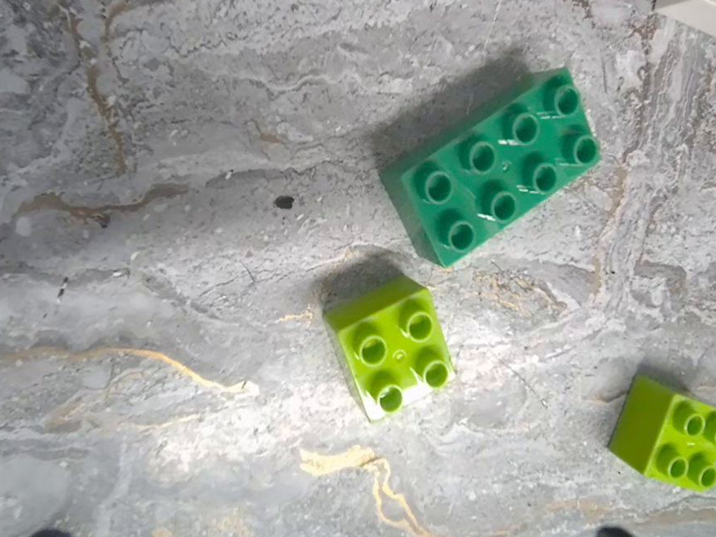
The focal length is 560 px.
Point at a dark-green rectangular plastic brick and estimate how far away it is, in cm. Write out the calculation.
Pixel: (486, 172)
Opposite edges: (468, 121), (526, 213)
Size in the image = sqrt((526 - 468)^2 + (213 - 121)^2) = 109 px
Real size ≈ 3.2 cm
Depth = focal length * real size / size in the image = 560 * 3.2 / 109 = 16.4 cm
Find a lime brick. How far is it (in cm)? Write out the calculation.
Pixel: (672, 436)
Opposite edges: (655, 478), (689, 397)
Size in the image = sqrt((689 - 655)^2 + (478 - 397)^2) = 88 px
Real size ≈ 3.0 cm
Depth = focal length * real size / size in the image = 560 * 3.0 / 88 = 19.1 cm
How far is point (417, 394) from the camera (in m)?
0.170
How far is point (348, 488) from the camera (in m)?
0.192
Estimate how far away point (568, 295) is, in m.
0.203
